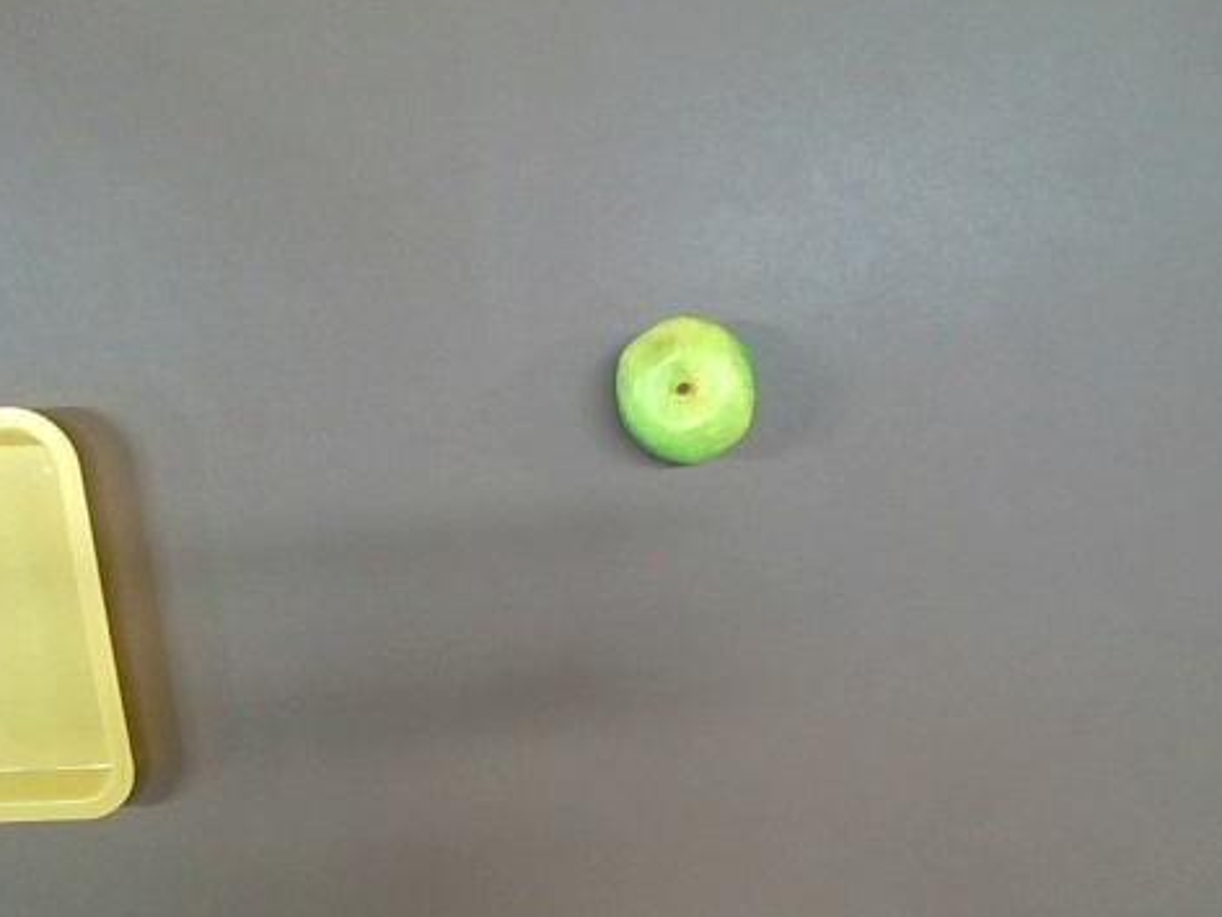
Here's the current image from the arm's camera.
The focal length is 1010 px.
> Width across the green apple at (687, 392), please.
The green apple at (687, 392): about 7.5 cm.
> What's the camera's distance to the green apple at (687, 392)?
I'd say 54.0 cm.
